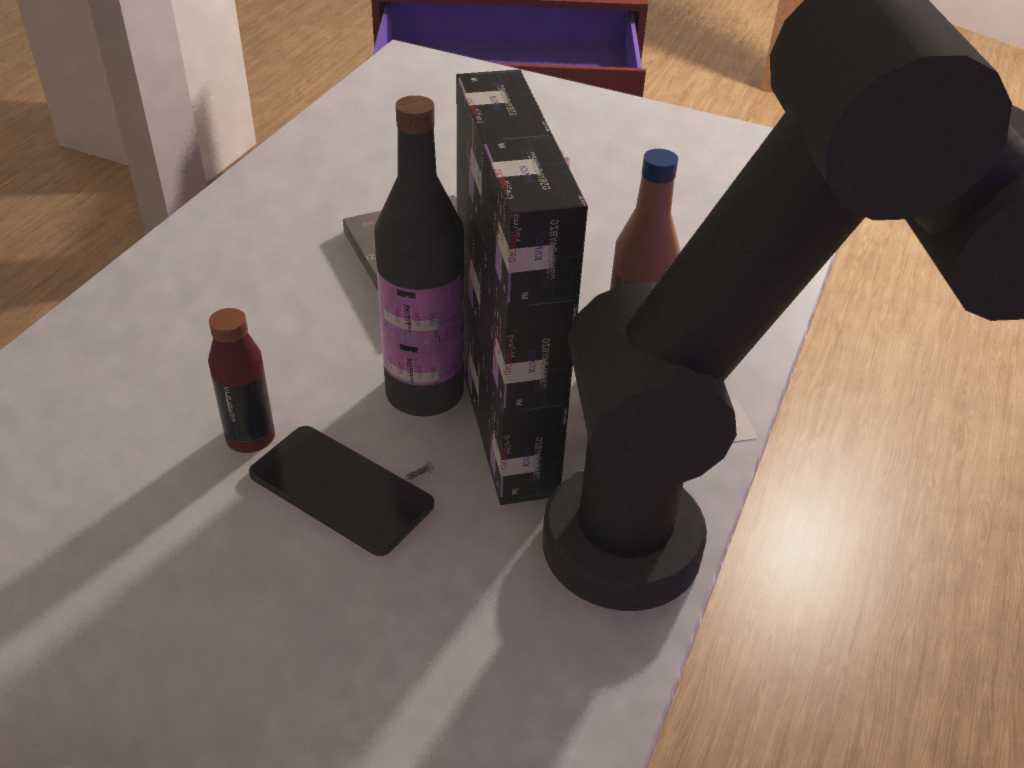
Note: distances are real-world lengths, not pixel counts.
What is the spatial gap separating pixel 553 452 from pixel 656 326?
0.214 m

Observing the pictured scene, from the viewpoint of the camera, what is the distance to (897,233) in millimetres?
2636

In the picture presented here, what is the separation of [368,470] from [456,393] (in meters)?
0.121

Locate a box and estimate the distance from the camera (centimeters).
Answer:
[517, 279], 73.5 centimeters

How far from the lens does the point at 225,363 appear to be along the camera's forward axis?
2.844ft

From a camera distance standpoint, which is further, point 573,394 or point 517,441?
point 573,394

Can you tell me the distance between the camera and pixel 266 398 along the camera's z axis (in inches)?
36.00

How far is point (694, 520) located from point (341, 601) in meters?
0.292

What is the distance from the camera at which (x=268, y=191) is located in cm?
125.3

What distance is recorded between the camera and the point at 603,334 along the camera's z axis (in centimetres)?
72.5

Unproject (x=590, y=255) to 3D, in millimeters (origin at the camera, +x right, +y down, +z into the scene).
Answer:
(89, -146, 1177)

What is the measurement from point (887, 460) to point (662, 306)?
59.83 inches

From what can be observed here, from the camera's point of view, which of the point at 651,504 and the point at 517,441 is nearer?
the point at 651,504

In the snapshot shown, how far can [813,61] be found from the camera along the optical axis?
1.913 ft

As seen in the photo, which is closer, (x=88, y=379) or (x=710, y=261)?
(x=710, y=261)

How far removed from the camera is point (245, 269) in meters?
1.137

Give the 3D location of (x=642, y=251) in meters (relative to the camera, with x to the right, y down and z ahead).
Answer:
(0.117, -0.119, 0.928)

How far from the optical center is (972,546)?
1.891 meters
